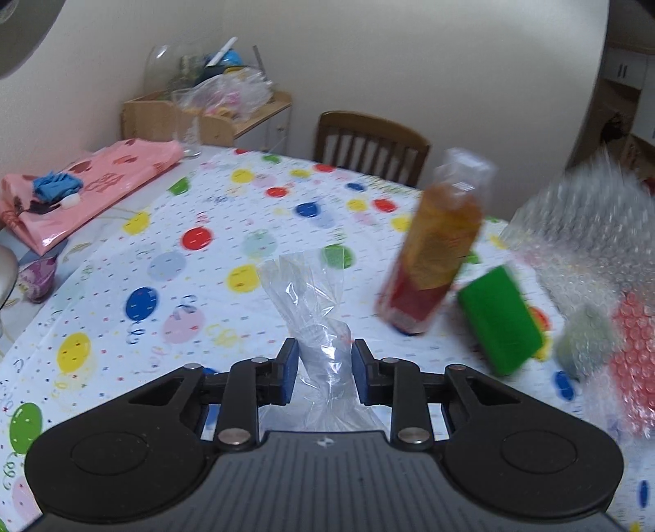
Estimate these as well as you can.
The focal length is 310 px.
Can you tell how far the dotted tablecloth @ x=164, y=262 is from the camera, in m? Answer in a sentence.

The camera is separated from the dotted tablecloth @ x=164, y=262 by 0.326 m.

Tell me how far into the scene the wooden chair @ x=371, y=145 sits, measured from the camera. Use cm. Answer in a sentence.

From the lens, the wooden chair @ x=371, y=145 is about 116.5 cm away.

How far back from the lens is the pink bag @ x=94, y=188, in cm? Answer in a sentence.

The camera is separated from the pink bag @ x=94, y=188 by 40.4 cm.

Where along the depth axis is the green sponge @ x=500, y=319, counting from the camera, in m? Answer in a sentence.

The green sponge @ x=500, y=319 lies at roughly 0.280 m from the camera.

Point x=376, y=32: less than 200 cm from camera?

yes

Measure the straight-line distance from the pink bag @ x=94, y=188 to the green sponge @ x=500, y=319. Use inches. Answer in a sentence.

A string stretched from the pink bag @ x=94, y=188 to the green sponge @ x=500, y=319 would measure 24.5 in.

